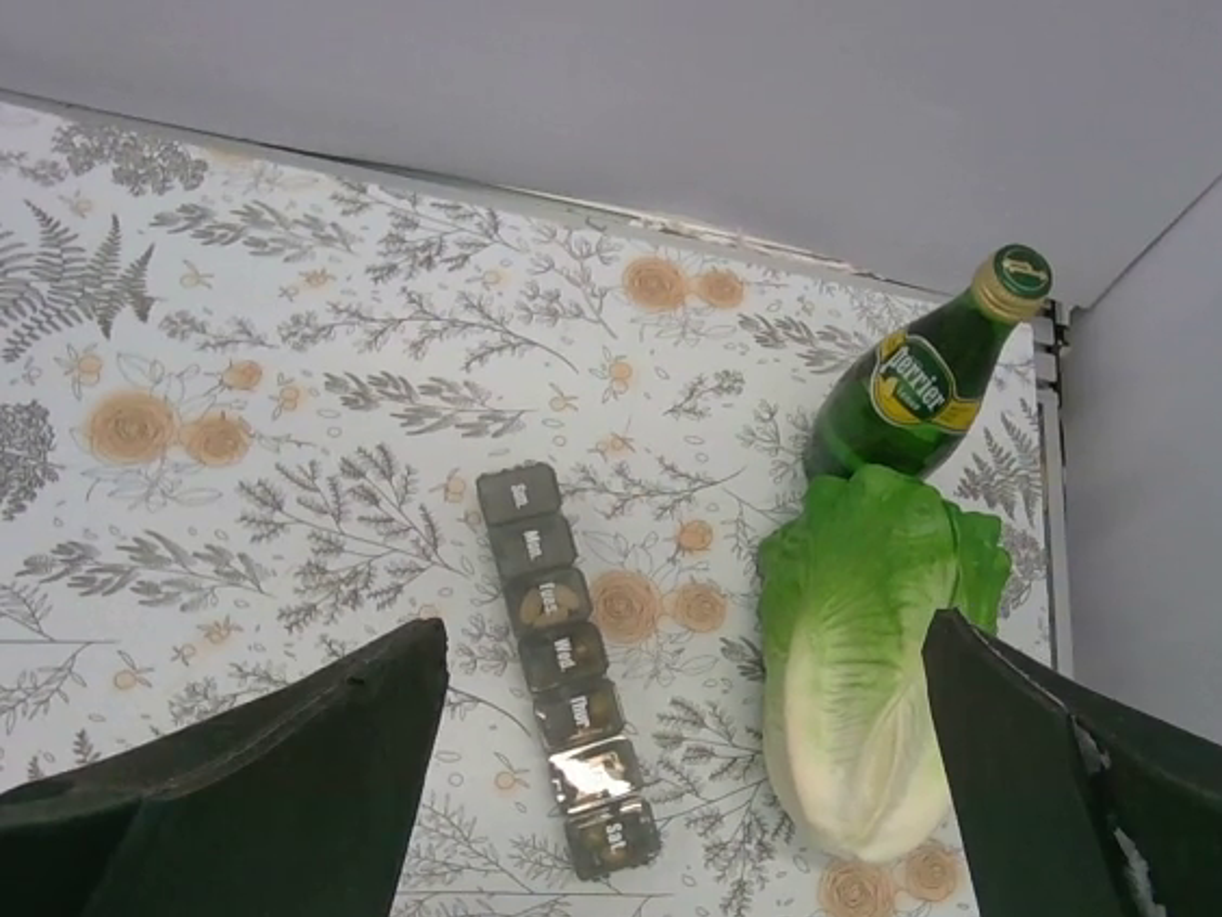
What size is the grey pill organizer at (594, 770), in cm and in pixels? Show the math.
True size ≈ 19.7 cm
Edges: (517, 468), (620, 867)
Apparent size = √((620 - 517)² + (867 - 468)²) = 412 px
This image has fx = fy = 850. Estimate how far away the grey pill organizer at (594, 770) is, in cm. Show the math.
Depth = focal length × true size / apparent size = 850 × 19.7 / 412 = 40.6 cm
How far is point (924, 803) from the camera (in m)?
0.36
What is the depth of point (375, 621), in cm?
41.3
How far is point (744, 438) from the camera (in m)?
0.49
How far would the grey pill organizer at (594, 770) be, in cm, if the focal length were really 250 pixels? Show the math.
Depth = focal length × true size / apparent size = 250 × 19.7 / 412 = 12.0 cm
